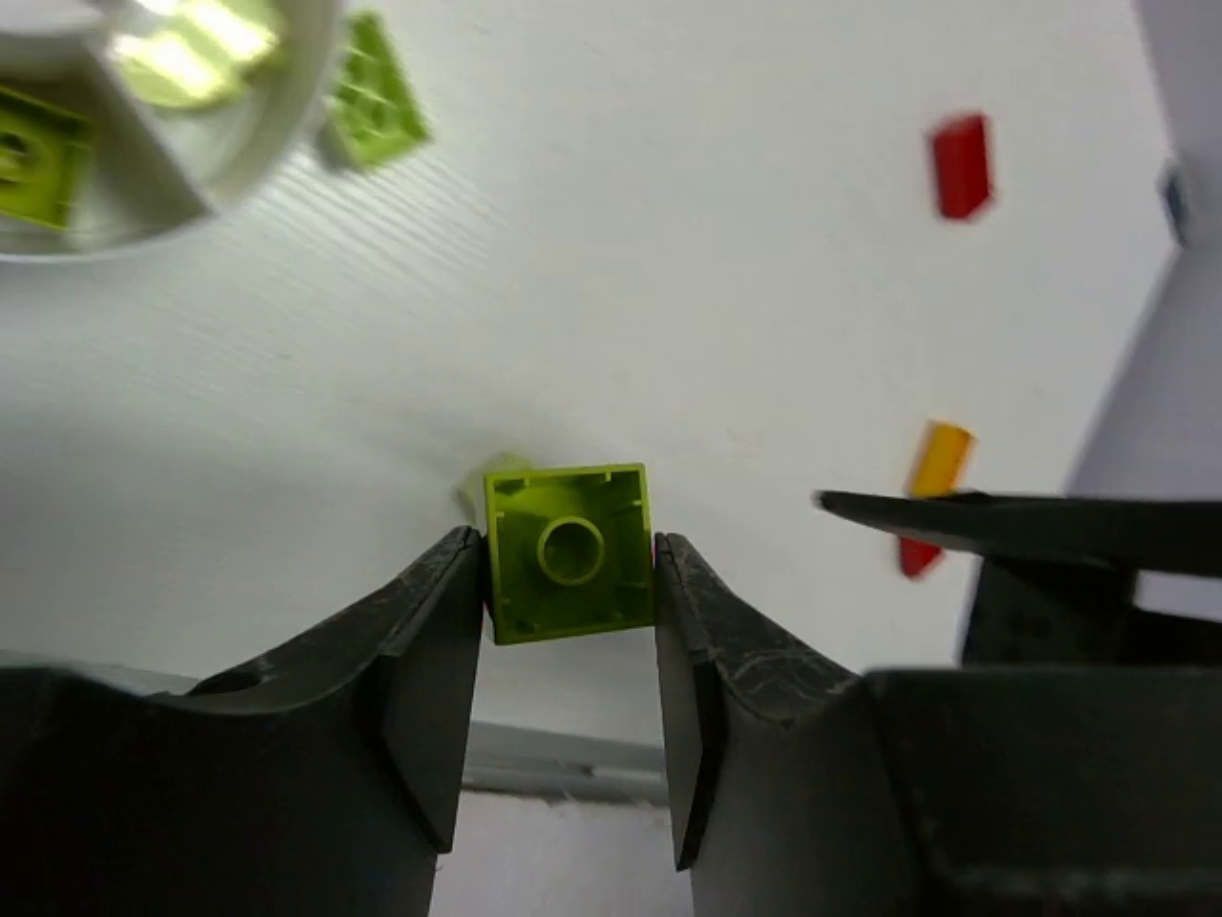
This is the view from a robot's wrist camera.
When the lime-green brick seen at [569, 553] is the comparison point, does the red lego seen at [961, 142] sit farther from the camera or closer to it?

farther

In the image, to move the lime-green brick seen at [569, 553] to the red lego seen at [961, 142], is the direction down or up?

up

I need to know whether the red lego seen at [961, 142] is too wide for fingers that open to 6 cm. Is it?

no

If the lime-green brick seen at [569, 553] stays put, which way does the red lego seen at [961, 142] go to reach it, right or left?

left

